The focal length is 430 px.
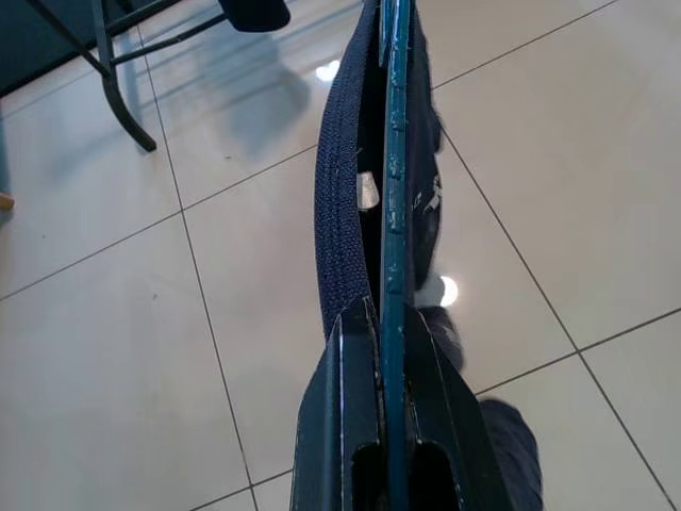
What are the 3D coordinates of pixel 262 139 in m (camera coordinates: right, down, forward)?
(-0.153, -0.211, 0.857)

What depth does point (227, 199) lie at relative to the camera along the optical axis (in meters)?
0.833

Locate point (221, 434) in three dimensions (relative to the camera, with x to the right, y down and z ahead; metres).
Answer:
(-0.187, 0.305, 0.682)

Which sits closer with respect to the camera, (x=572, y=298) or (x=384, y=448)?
(x=384, y=448)

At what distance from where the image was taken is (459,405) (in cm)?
6.9

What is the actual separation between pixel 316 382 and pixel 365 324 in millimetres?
15

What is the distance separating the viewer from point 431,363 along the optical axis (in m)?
0.076

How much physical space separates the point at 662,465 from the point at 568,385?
13.2 centimetres

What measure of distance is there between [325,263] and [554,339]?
1.978 ft

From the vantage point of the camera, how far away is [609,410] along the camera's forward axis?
22.24 inches

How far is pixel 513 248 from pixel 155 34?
100.4 centimetres

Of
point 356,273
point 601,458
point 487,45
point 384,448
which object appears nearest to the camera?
point 384,448

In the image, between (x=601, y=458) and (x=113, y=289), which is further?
(x=113, y=289)

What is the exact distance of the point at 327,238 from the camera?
0.378 feet

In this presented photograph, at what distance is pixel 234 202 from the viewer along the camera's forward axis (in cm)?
82.7

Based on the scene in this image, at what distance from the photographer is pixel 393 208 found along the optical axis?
0.087m

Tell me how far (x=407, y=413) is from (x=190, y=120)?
0.967 metres

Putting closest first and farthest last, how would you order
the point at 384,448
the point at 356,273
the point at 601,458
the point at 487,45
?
1. the point at 384,448
2. the point at 356,273
3. the point at 601,458
4. the point at 487,45

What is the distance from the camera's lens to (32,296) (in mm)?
905

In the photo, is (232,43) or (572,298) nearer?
(572,298)

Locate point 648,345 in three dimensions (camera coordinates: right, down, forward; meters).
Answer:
(0.427, 0.139, 0.581)

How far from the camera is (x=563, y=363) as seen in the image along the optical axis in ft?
1.963

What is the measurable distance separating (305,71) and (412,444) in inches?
36.01
